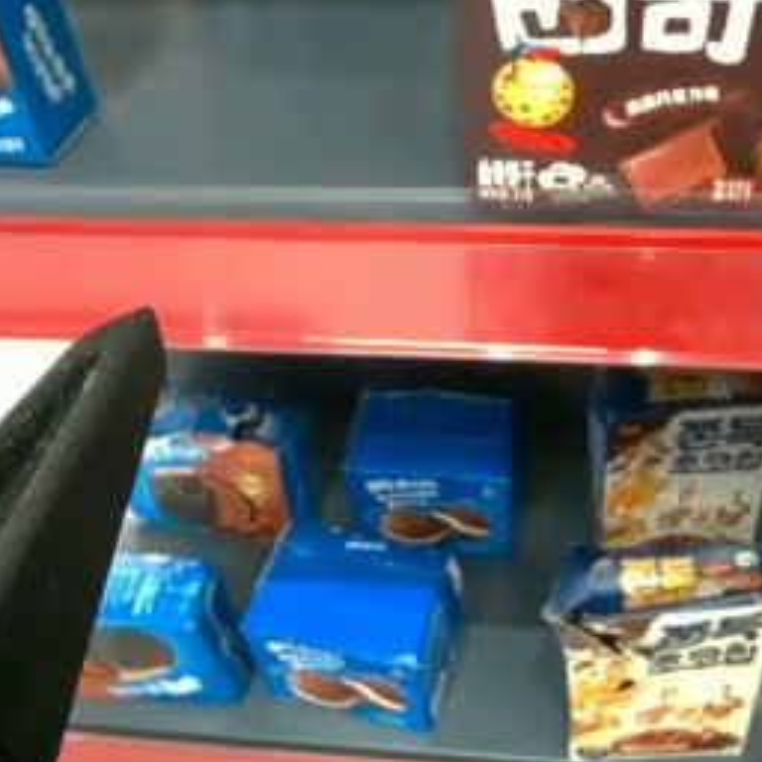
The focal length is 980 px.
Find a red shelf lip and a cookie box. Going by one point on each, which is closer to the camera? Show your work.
Red shelf lip: at (528, 293), depth ≈ 28.5 cm
Cookie box: at (355, 623), depth ≈ 54.0 cm
Depths: 28.5 < 54.0
Answer: red shelf lip
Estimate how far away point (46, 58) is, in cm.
30.3
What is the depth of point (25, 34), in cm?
29.2
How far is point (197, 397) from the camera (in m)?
0.639
